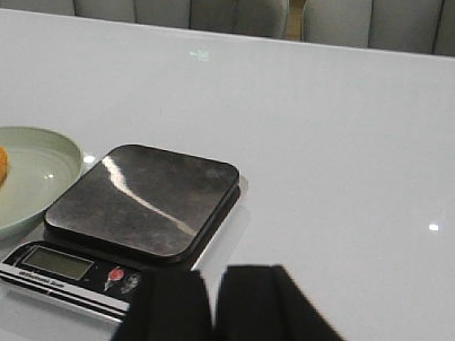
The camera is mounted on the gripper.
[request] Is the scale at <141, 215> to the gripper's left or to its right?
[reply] Left.
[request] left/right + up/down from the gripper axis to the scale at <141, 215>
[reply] Left: 5.4 cm; down: 13.6 cm.
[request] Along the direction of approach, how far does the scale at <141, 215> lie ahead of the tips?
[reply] About 31.7 cm.
